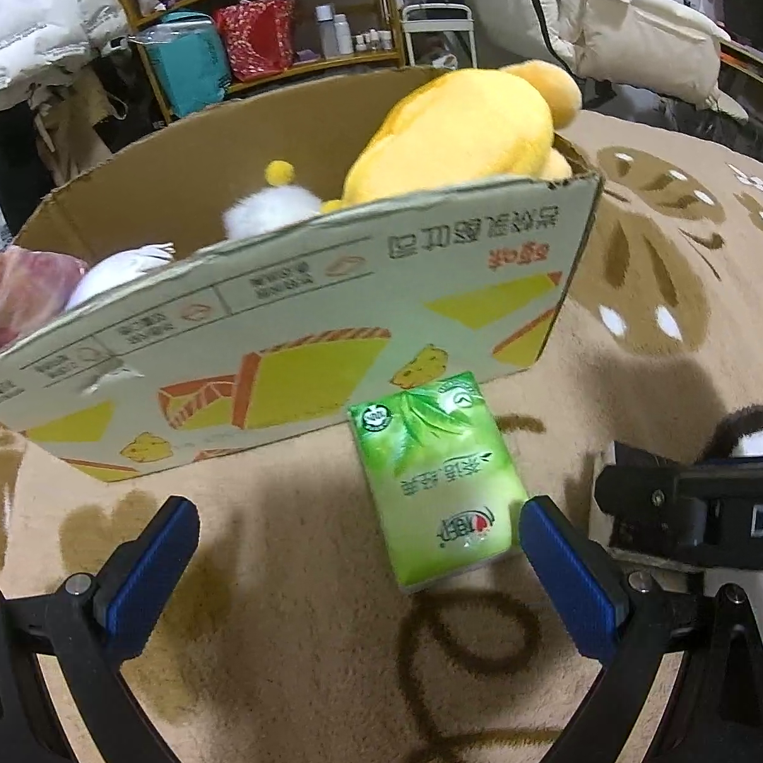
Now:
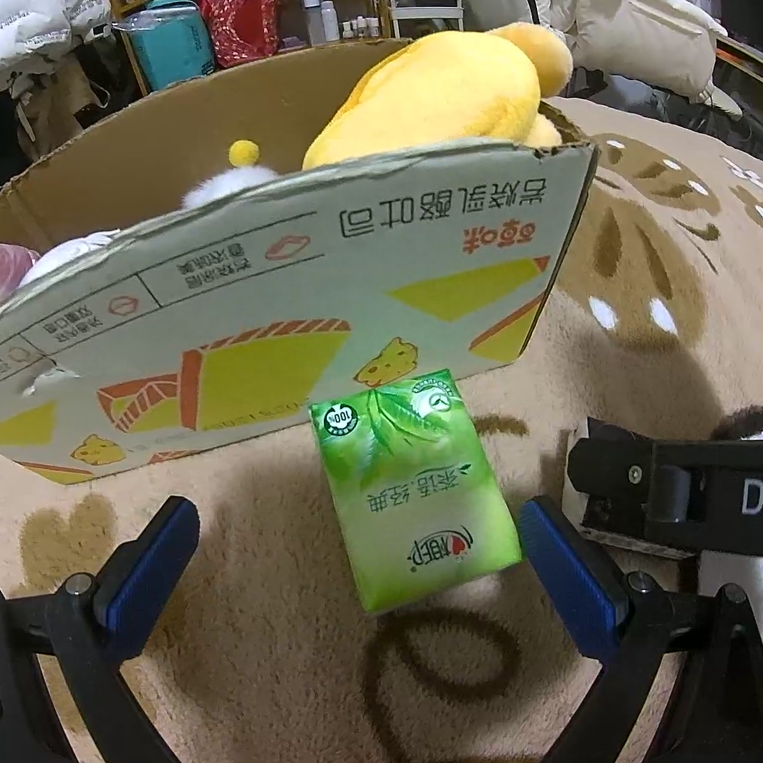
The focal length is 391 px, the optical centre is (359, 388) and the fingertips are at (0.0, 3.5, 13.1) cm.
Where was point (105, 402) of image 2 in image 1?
[164, 401]
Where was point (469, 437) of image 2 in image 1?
[489, 430]
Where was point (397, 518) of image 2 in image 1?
[427, 500]
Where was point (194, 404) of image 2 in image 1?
[245, 404]
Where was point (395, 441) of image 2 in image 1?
[424, 435]
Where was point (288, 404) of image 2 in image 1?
[330, 405]
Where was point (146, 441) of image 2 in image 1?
[195, 439]
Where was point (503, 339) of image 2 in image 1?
[521, 346]
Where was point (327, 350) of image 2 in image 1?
[369, 355]
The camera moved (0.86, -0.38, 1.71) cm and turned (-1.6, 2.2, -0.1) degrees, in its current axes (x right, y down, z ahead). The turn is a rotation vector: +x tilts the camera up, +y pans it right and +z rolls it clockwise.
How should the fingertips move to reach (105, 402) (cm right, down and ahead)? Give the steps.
Same point in image 1: (164, 401)
Lens distortion: too large to triangulate
Estimated depth ≈ 11.2 cm
Right of the camera ≈ -8.6 cm
Down from the camera ≈ 0.5 cm
Offset = (right, down, depth) − fingertips = (-8.6, 0.5, 11.2) − (0.0, 3.5, 13.1) = (-8.6, -3.0, -1.9) cm
Between the fingers? no
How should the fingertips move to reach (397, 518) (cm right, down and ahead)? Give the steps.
Same point in image 1: (427, 500)
Lens distortion: small
With the camera's turn undone = (427, 500) rotated by (1.6, -2.2, 0.1) degrees = (411, 488)
Disparity in y = 488 − 518 = -30 px
Pixels from centre = 488 − 388 = 100 px
Depth = (focal length × move down − pixels from centre × move ahead) ÷ disparity = (391 × (-0.38) − 100 × 1.71) ÷ (-30) = (-148.58 − 171) ÷ (-30) = -319.58 ÷ (-30) = 10.7 cm
Right of the camera ≈ 1.1 cm
Down from the camera ≈ 3.7 cm
Offset = (right, down, depth) − fingertips = (1.1, 3.7, 10.7) − (0.0, 3.5, 13.1) = (1.1, 0.2, -2.4) cm
Between the fingers? yes
